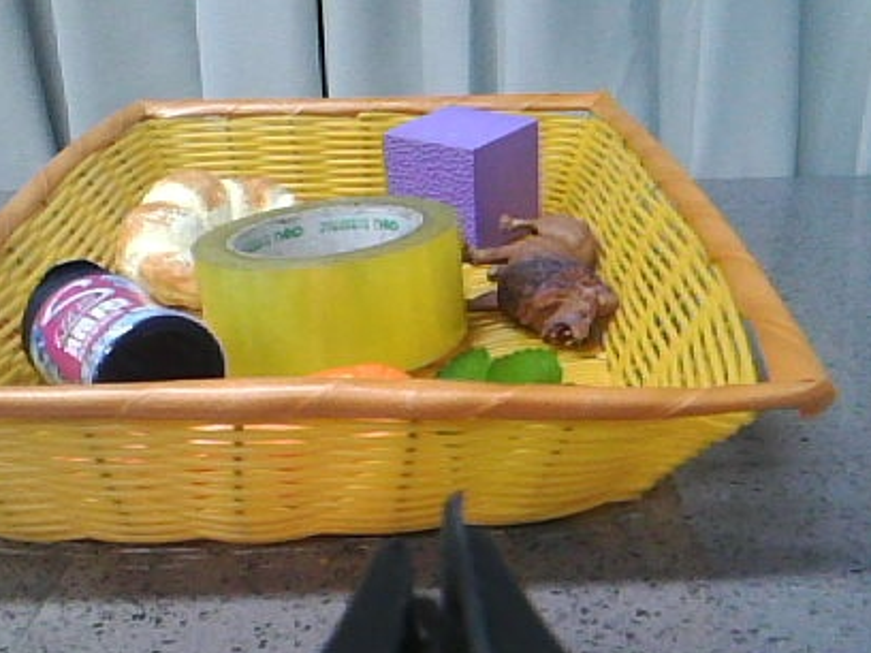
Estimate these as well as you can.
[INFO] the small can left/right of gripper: Left.
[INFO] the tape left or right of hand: Left.
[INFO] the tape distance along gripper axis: 27.3 centimeters.
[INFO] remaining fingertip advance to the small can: 23.8 centimeters.
